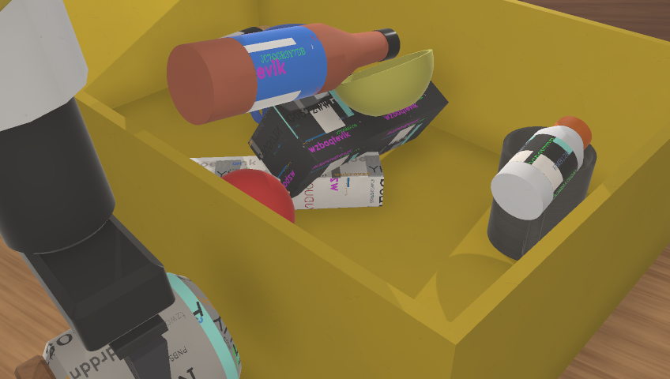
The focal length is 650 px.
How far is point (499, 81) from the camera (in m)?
0.671
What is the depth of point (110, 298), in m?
0.253
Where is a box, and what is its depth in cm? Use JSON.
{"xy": [333, 134], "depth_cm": 58.7}
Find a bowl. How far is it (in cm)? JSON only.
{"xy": [388, 84], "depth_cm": 55.3}
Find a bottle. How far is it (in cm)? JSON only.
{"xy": [268, 68], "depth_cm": 49.0}
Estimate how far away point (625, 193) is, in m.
0.388
